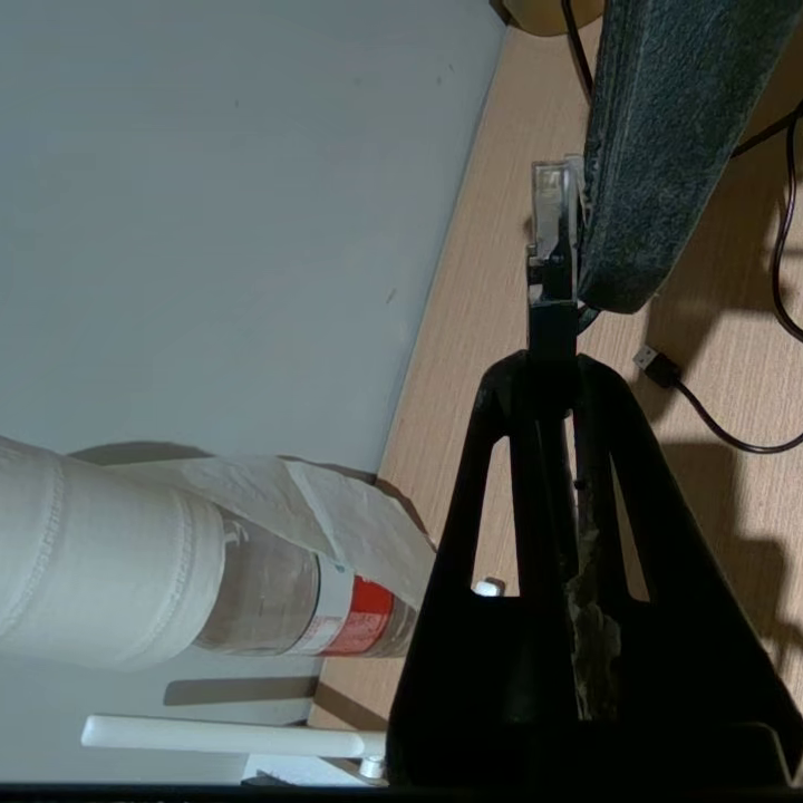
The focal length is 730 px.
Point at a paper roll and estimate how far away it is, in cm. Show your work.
Location: (49, 559)
Edges: (21, 654), (80, 461)
Size in pixels = √((80 - 21)² + (654 - 461)²) = 202 px
Physical size ≈ 7.3 cm
Depth = focal length × physical size / size in pixels = 730 × 7.3 / 202 = 26.4 cm
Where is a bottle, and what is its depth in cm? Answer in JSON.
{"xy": [297, 606], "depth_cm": 36.0}
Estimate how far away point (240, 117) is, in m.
0.427
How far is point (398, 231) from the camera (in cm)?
53.7
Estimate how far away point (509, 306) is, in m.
0.524
